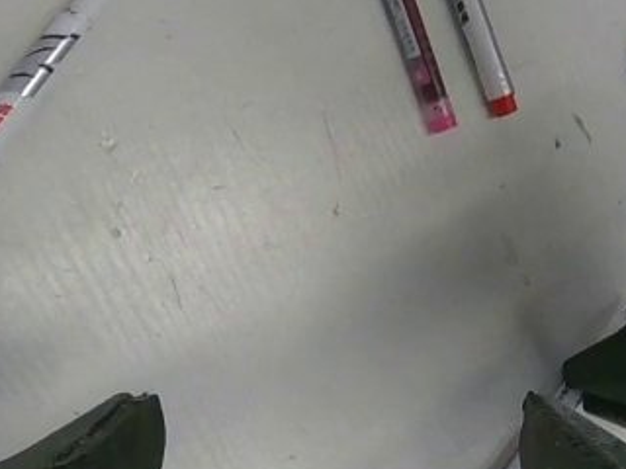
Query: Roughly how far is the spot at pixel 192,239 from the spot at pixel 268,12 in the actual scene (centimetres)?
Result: 8.3 centimetres.
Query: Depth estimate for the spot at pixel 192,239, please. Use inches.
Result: 10.0 inches.
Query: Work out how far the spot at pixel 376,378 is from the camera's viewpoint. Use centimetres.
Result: 28.1 centimetres.
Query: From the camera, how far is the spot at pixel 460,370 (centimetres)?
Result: 29.8 centimetres.
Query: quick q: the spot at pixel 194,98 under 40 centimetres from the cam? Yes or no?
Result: Yes.
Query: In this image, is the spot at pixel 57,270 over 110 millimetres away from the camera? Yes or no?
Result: Yes.
